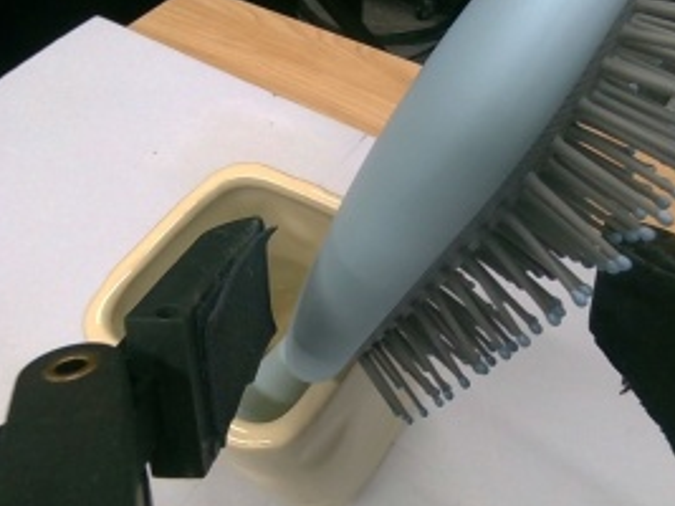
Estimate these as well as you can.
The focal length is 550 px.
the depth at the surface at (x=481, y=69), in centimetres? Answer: approximately 7.7 cm
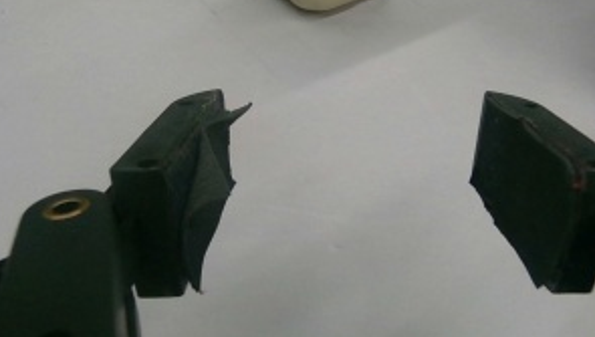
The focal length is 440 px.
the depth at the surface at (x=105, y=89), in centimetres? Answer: approximately 24.1 cm
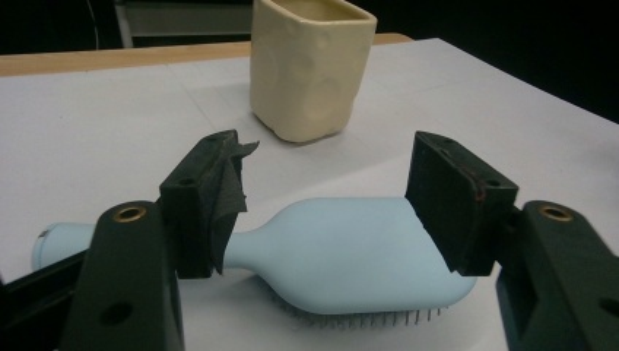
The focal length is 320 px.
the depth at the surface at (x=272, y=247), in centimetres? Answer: approximately 16.3 cm
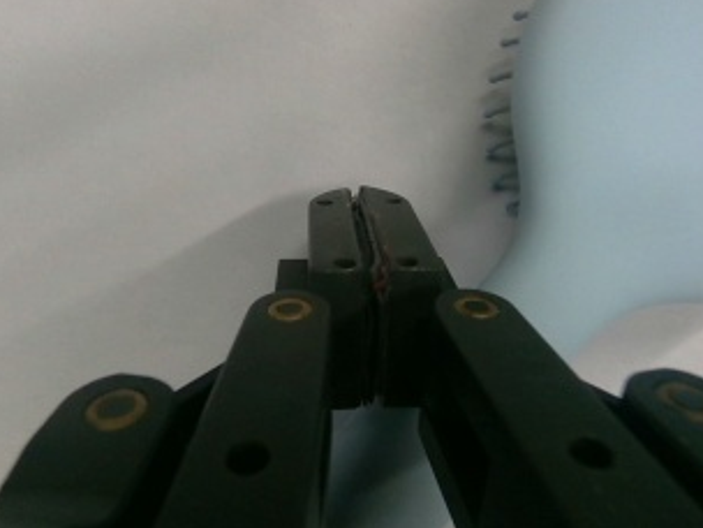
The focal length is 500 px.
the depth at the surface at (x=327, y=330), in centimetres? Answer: approximately 6.8 cm
